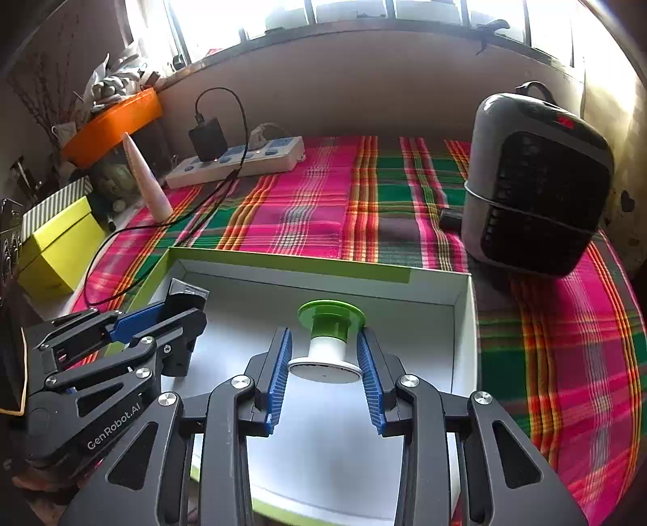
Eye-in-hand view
What is the Euclidean distance between pixel [366, 177] and pixel [215, 322] in cm?
About 22.7 centimeters
Tell me: pixel [366, 177] or pixel [215, 322], which is nearer the camera?
Pixel [215, 322]
What depth does the camera see pixel [409, 94] at in cm?
About 33.1 centimeters
How far off is pixel [426, 71] from whoever took this picture in cm?
About 29.1 centimeters
Tell me how far into the scene pixel [345, 380] sits, measured from the camera. Measure in cm.
About 10.4 centimeters
How far off is pixel [365, 371] from whoever took this picture in cm?
About 9.3 centimeters
Give me the range from the camera to pixel [346, 468]. Measure in cm.
About 10.3 centimeters
how far apart pixel [426, 71] and pixel [409, 94]
Measure in cm.
About 5.6 centimeters
